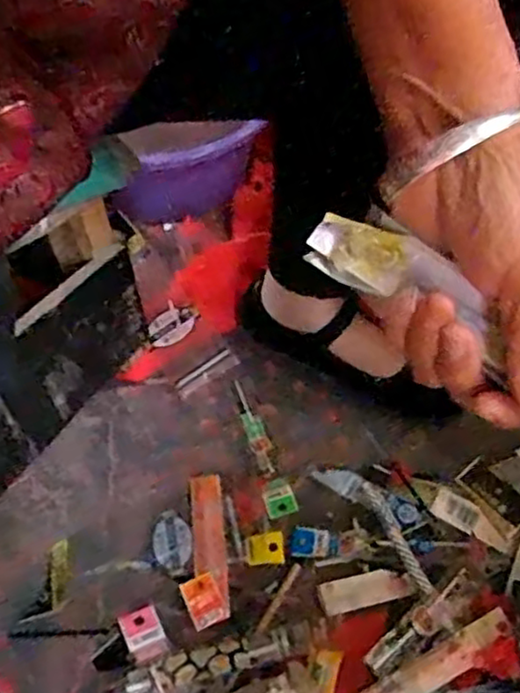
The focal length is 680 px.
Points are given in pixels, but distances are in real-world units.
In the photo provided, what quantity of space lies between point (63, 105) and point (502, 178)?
0.140 meters

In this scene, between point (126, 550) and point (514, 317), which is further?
point (126, 550)

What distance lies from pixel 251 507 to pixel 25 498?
18.8 centimetres

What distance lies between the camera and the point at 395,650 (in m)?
0.468

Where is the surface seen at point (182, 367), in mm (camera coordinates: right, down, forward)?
(-71, 22, 668)

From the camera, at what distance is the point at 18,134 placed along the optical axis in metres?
0.226

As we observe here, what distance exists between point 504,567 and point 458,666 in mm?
92

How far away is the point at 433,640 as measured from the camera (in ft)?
1.538

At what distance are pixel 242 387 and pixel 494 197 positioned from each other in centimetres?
45.3

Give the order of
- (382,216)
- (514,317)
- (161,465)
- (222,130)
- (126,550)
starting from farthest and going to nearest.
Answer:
(222,130)
(161,465)
(126,550)
(382,216)
(514,317)

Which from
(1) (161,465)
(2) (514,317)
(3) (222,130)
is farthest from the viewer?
(3) (222,130)

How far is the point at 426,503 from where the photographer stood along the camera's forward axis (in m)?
0.563

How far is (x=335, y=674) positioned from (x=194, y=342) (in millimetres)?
335

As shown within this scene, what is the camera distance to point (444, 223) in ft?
0.770

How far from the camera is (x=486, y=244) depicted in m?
0.221

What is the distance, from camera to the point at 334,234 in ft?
0.859

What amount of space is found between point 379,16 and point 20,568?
0.473 meters

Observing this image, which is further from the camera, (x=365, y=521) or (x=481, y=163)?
(x=365, y=521)

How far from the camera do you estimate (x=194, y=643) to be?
19.44 inches

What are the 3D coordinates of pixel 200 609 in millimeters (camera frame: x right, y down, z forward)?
(-43, 195, 503)

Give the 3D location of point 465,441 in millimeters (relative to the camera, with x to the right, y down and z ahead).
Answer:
(188, 87, 596)

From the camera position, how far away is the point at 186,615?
0.507m

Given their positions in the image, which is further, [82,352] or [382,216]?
[82,352]
